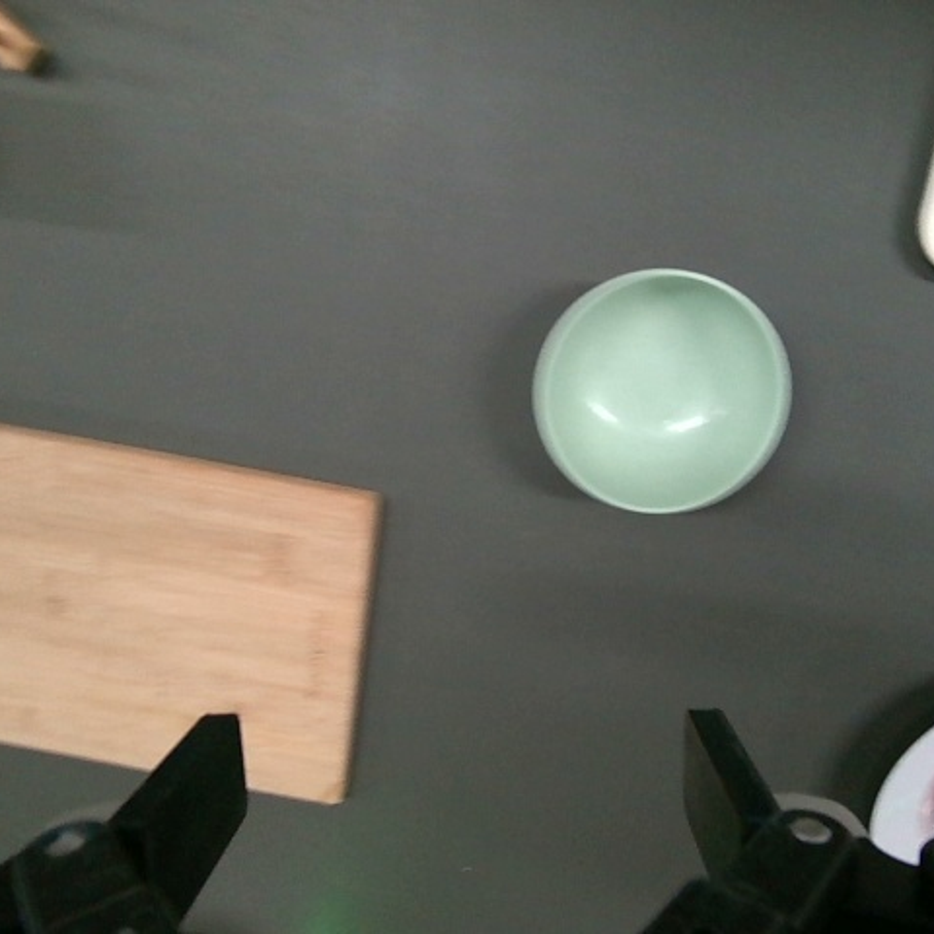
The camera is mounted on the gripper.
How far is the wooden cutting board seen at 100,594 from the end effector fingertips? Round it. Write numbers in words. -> Forty-four centimetres
